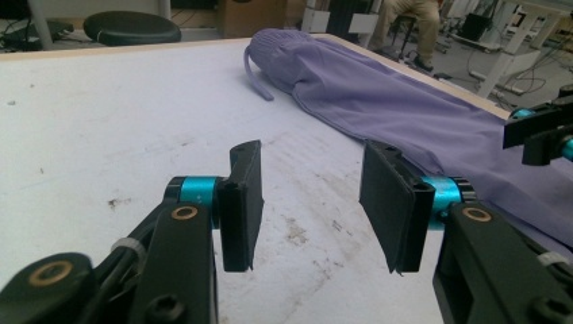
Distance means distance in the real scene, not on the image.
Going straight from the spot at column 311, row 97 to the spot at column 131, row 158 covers 0.192m.
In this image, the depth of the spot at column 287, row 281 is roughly 0.163m.
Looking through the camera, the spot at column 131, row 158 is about 0.218m away.
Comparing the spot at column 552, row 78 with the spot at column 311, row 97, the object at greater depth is the spot at column 552, row 78.
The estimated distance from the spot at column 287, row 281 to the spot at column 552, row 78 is 4.103m.
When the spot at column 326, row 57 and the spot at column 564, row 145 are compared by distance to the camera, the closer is the spot at column 564, row 145.
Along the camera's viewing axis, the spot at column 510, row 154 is 0.320m out.
